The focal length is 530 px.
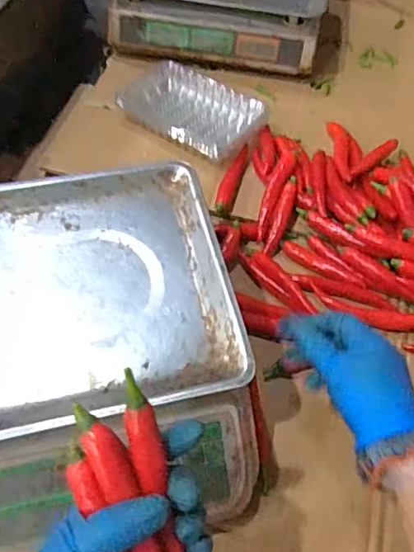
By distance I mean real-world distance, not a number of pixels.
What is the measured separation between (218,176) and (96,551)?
472 millimetres

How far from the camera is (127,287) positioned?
1.546ft

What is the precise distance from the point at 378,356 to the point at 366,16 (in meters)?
0.719

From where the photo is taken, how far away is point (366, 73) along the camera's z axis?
0.810 meters

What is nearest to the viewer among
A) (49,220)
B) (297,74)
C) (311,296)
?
(49,220)

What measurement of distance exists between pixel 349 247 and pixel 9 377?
37.7cm

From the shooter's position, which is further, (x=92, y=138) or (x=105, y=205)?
(x=92, y=138)

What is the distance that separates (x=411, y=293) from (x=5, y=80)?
540 mm

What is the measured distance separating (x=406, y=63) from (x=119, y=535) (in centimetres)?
80.6

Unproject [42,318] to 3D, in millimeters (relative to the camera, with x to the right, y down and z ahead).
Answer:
(-139, 36, 450)

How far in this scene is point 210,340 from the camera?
0.448 meters

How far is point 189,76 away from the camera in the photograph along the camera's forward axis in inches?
29.09

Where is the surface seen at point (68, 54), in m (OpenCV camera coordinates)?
(-0.200, -0.322, 0.752)

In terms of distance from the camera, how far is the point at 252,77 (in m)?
0.783

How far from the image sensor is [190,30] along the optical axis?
773 millimetres

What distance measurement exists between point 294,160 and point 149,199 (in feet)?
0.712

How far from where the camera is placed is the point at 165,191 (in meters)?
0.527

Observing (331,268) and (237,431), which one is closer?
(237,431)

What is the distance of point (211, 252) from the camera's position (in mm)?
479

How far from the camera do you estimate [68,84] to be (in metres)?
0.758

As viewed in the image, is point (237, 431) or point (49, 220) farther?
point (49, 220)

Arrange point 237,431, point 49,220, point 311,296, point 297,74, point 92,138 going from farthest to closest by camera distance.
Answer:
point 297,74 → point 92,138 → point 311,296 → point 49,220 → point 237,431

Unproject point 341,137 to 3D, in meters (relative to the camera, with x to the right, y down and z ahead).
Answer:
(0.176, -0.182, 0.687)
